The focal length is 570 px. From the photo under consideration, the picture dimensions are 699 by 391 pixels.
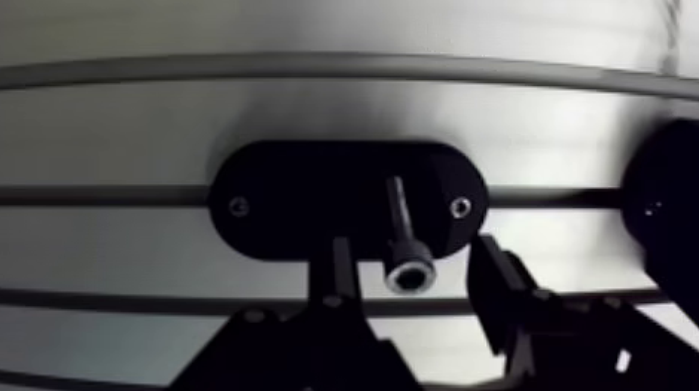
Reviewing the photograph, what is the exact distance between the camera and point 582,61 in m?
0.20

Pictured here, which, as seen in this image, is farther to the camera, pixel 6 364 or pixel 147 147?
pixel 6 364

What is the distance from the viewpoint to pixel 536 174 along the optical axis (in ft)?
0.72

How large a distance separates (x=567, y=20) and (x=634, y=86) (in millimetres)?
46

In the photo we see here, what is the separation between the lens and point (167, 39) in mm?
192

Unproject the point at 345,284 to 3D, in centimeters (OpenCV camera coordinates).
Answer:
(-0.1, 2.3, 14.7)

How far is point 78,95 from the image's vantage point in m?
0.20

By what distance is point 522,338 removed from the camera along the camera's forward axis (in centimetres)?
12.4

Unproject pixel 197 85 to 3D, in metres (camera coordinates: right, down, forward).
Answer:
(-0.055, -0.040, 0.199)

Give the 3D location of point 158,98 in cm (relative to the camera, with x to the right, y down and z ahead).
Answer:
(-7.0, -3.6, 20.0)

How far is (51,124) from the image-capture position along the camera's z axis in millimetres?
199

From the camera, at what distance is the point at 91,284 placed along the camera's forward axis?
22.5 centimetres

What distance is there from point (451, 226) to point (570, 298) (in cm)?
7.9

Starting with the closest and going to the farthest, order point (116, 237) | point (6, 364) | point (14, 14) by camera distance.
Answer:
point (14, 14) < point (116, 237) < point (6, 364)

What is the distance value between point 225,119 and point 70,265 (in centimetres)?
9.5

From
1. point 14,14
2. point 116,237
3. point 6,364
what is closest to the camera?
point 14,14

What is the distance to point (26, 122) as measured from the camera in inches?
7.81

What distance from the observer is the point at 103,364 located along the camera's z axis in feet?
0.79

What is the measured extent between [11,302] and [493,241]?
212mm

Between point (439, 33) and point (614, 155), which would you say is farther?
point (614, 155)

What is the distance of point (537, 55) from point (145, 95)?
14.7cm

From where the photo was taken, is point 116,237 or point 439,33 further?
point 116,237

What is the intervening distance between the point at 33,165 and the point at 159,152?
2.19 inches
